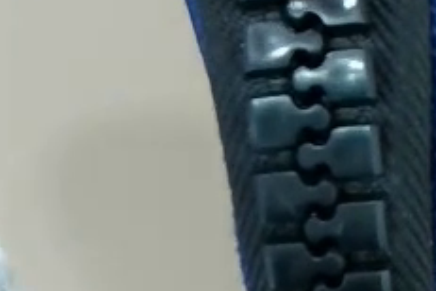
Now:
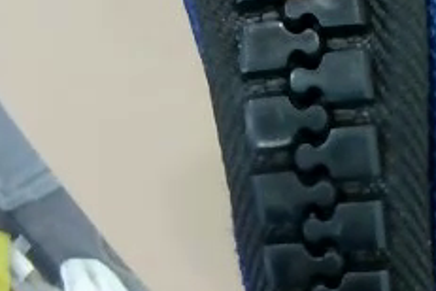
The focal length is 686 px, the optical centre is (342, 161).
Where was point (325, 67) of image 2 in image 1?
moved
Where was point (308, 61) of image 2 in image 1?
moved
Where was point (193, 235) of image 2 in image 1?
out of view
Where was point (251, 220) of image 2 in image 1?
on the gripper
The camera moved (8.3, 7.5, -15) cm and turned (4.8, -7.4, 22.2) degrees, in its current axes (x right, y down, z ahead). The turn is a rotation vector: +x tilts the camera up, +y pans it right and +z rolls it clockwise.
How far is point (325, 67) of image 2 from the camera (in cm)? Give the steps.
Same point in image 1: it moved, so can't triangulate
Depth ≈ 7.0 cm
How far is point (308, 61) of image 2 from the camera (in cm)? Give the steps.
Same point in image 1: it moved, so can't triangulate
Depth ≈ 7.0 cm
